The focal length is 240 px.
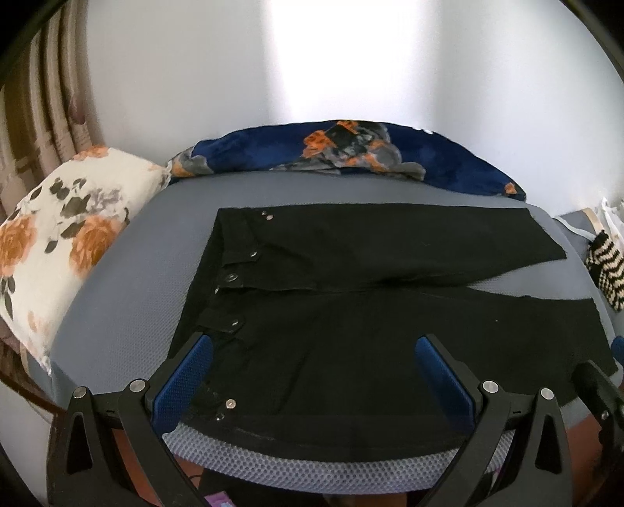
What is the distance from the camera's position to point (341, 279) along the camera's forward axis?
29.5cm

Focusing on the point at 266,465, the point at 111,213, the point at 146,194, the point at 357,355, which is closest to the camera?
the point at 266,465

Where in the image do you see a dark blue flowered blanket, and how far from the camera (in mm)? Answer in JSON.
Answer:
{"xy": [351, 152], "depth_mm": 500}

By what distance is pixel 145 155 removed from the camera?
635 millimetres

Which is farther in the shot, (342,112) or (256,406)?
(342,112)

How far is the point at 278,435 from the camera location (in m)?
0.173

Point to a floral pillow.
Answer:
[58, 242]

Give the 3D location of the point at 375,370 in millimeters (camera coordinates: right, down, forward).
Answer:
(63, 105, 213)

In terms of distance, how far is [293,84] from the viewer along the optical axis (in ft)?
1.553

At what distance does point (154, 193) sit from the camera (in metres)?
0.526

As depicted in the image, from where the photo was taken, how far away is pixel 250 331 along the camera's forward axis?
0.246 meters

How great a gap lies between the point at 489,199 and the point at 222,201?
64.6cm

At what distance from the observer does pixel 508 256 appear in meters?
0.336

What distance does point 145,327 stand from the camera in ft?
0.868

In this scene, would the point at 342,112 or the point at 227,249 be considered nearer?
the point at 227,249

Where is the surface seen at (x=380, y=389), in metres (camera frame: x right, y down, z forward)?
(0.066, 0.121, 0.200)

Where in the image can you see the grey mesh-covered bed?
(129, 296)

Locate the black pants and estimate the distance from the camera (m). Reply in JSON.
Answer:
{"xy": [351, 312], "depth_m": 0.260}

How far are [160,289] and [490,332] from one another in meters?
0.465

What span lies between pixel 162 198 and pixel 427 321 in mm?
624

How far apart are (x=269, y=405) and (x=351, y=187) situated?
1.450 ft
